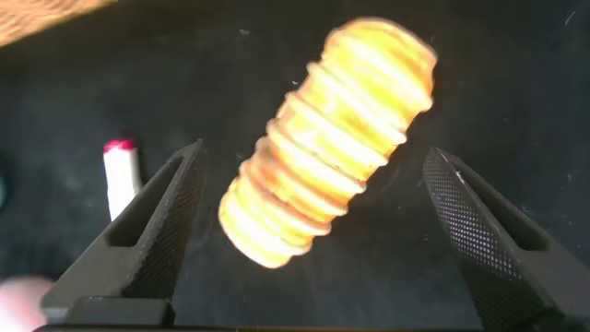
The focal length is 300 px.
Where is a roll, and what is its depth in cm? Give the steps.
Position in the image: (332, 138)
Endpoints: (249, 257), (407, 31)
Span in the image = √((407 - 249)² + (257 - 31)²) = 276 px
Physical span ≈ 14.1 cm
Depth = focal length · physical span / span in the image = 300 · 14.1 / 276 = 15.3 cm
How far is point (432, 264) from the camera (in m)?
0.206
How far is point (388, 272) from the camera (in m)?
0.210
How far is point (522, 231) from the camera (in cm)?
8.4
